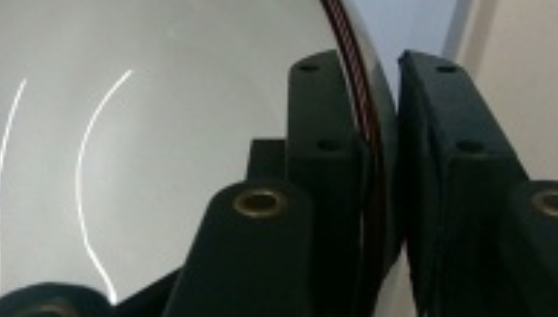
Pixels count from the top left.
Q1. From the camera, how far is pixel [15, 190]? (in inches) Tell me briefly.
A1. Estimated at 6.9 in.

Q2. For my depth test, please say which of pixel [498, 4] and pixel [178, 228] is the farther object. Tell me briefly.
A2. Pixel [498, 4], it's more distant.

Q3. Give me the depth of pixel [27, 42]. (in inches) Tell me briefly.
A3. It's 6.5 in away.

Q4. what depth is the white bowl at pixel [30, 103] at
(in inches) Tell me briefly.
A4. 6.8 in.

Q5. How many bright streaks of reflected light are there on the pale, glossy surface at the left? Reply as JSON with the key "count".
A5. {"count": 2}

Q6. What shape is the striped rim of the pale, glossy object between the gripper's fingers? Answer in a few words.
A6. a curved arc

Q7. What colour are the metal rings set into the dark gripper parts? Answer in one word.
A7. Gold

